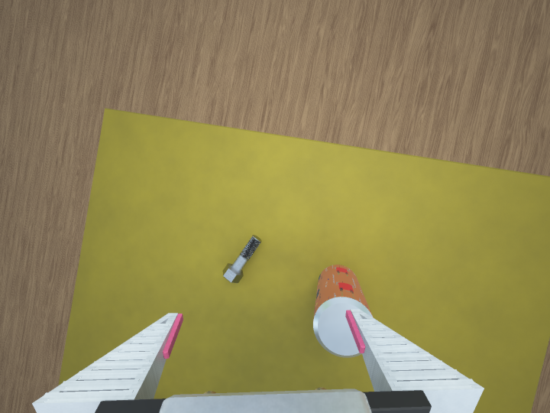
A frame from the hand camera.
closest to lens, the bolt at (x=237, y=268) or the can at (x=334, y=308) ... The can.
line length the can at (x=334, y=308) to pixel (x=453, y=148) ... 928 mm.
camera-nearest of pixel (x=488, y=389) and pixel (x=438, y=141) ... Pixel (x=488, y=389).
range to pixel (x=192, y=261) ... 396 mm.
depth of pixel (x=74, y=125) ... 1212 mm.
